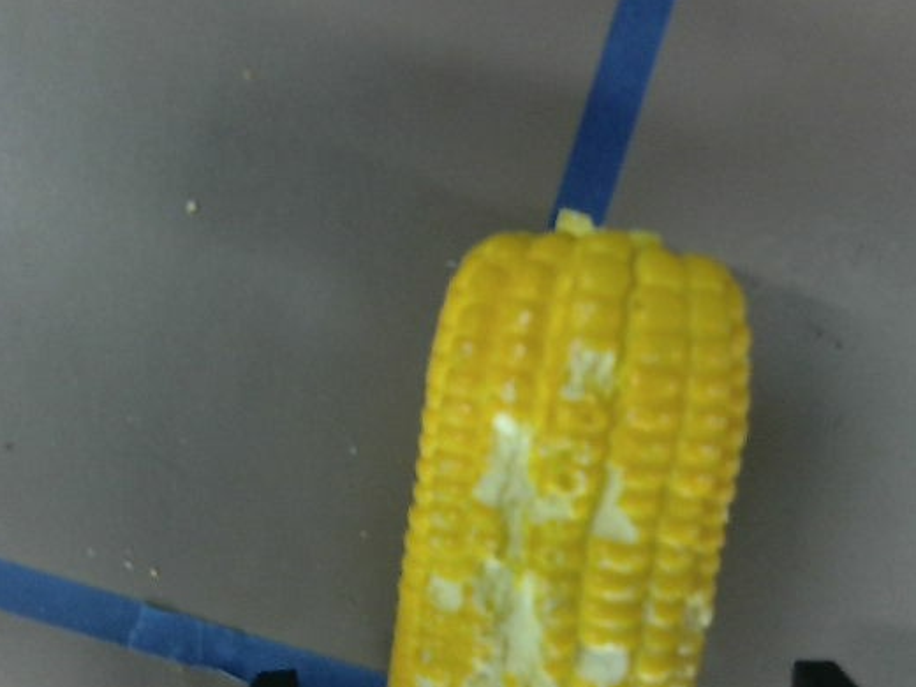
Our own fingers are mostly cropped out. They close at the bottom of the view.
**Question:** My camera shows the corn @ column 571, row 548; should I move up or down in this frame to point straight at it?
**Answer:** Up.

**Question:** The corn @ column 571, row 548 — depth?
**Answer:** 11.3 centimeters.

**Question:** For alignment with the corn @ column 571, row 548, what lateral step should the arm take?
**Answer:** Right 0.1 centimeters.

